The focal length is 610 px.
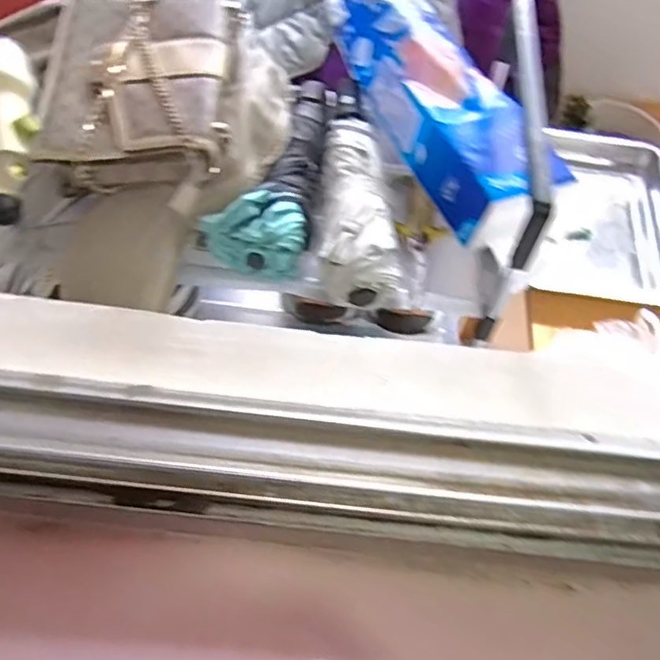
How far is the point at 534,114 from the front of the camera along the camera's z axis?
0.50 metres

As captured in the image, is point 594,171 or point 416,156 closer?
point 416,156

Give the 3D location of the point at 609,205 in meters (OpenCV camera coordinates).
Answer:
(0.511, -0.225, 1.145)

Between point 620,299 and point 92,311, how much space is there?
33.65 inches

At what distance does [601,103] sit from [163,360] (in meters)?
1.79

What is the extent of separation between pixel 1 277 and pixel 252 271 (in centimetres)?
33.3

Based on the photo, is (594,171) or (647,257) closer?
(647,257)

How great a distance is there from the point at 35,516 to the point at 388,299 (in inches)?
12.86

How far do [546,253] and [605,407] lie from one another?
65.2 cm

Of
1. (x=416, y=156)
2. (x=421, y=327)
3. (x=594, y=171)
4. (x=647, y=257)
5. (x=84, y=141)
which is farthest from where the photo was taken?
(x=594, y=171)

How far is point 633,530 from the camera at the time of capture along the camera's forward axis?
374 millimetres

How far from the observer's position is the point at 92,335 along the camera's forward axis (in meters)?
0.48

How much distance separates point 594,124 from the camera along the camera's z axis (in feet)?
6.17

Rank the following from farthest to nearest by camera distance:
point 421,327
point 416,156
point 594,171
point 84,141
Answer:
point 594,171 > point 421,327 > point 416,156 > point 84,141

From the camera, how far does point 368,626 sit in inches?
15.14

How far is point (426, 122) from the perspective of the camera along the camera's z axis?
58.9 centimetres

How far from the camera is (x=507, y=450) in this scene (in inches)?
16.23

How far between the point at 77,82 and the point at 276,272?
9.47 inches

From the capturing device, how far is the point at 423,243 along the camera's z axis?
57.9cm

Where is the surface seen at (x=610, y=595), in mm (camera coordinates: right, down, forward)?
(184, 176, 393)

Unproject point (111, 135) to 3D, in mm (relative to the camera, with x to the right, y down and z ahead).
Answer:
(-185, -162, 528)

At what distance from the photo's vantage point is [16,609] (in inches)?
16.90

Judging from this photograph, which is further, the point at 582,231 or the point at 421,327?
the point at 582,231
